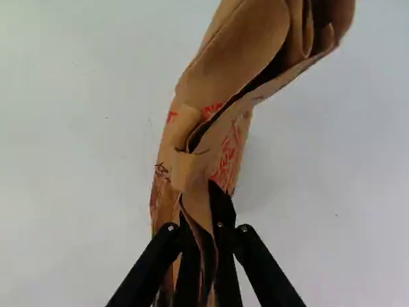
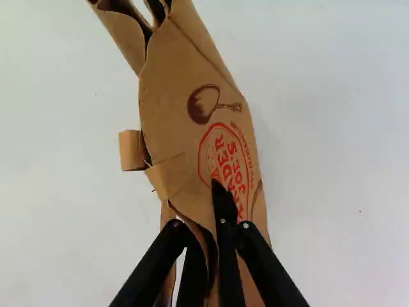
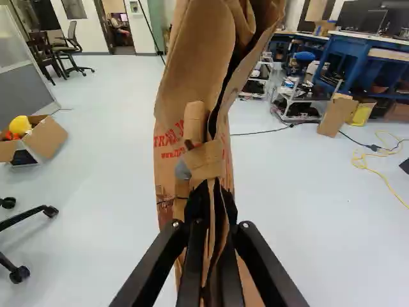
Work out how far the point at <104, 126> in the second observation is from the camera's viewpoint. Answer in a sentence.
The estimated depth of the point at <104, 126> in the second observation from the camera is 415 millimetres.
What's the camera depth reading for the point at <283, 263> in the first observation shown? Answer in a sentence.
The point at <283, 263> in the first observation shown has a depth from the camera of 476 millimetres.
